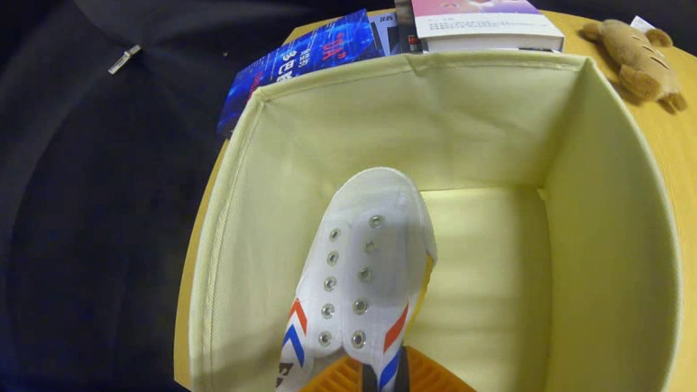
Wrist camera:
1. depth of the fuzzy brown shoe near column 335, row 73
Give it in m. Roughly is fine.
Not in the image
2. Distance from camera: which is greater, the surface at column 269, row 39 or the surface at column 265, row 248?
surface at column 269, row 39
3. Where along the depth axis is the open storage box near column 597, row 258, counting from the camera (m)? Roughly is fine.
0.12
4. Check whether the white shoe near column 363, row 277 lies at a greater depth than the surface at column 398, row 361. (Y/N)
Y
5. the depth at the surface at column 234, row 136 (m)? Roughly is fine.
0.16
